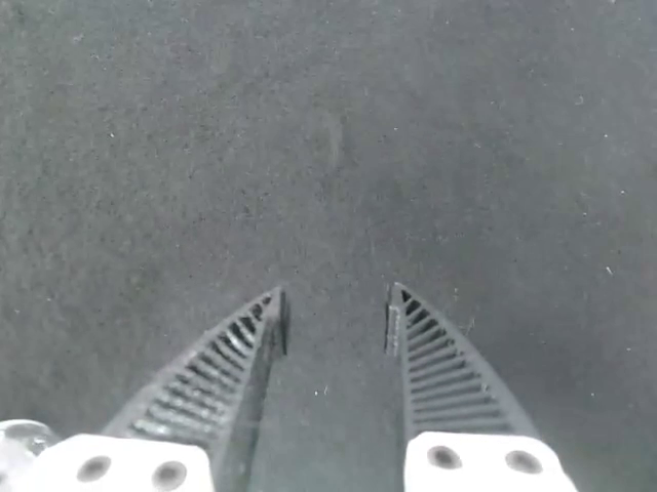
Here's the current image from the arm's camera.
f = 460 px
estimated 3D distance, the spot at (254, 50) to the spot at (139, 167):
0.08 m
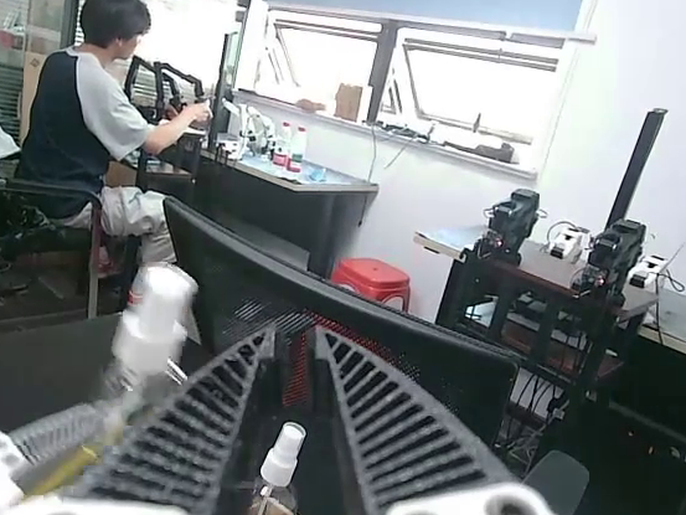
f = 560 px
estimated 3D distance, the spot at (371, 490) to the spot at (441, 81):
2.22 m
